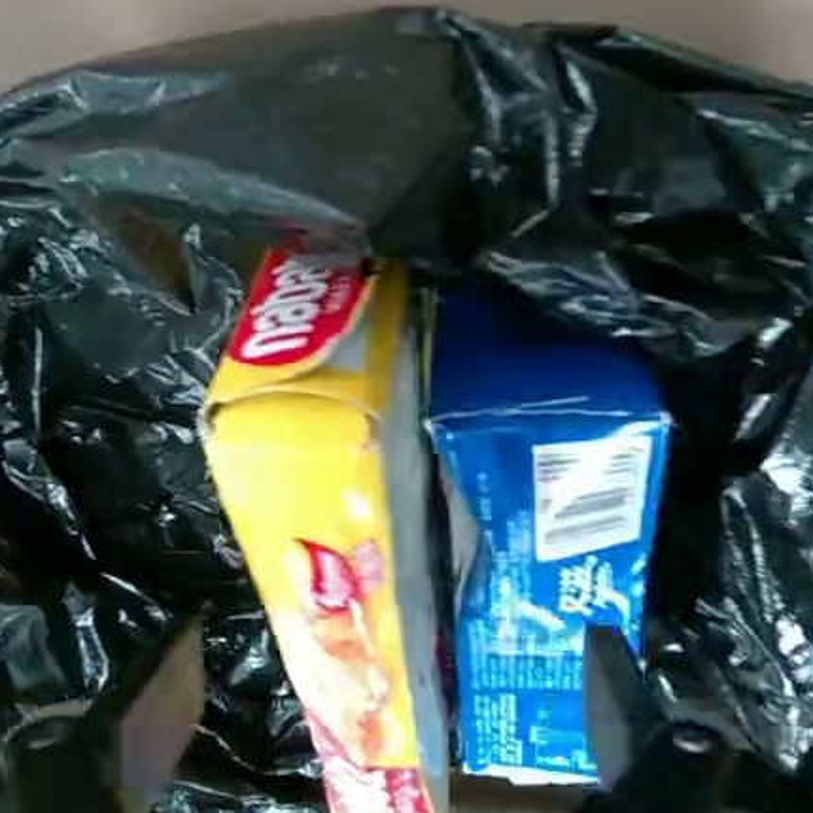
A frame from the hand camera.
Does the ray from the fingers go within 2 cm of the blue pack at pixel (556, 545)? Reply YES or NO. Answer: NO
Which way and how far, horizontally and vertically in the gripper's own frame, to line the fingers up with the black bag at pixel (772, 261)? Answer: You'd move 8.0 cm right and 8.0 cm up.
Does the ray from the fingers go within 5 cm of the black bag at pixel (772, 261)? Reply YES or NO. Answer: NO
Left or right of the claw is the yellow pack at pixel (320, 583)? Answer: I'd say left.
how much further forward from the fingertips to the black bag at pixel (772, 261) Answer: Approximately 1.1 cm.
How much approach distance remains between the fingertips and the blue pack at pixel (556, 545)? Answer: 2.6 cm from the fingertips.
